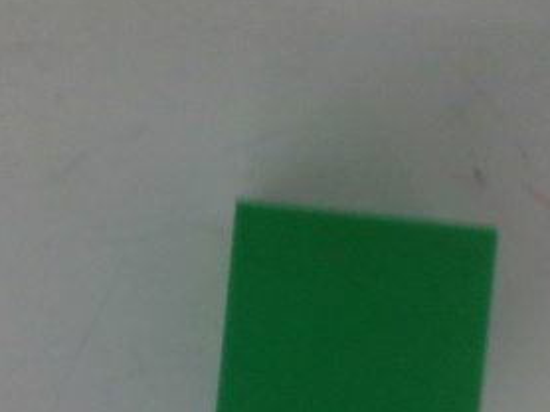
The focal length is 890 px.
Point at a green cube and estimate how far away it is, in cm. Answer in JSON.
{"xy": [355, 345], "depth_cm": 16.7}
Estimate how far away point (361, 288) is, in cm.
16.6
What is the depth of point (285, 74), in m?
0.213
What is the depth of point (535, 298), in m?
0.221
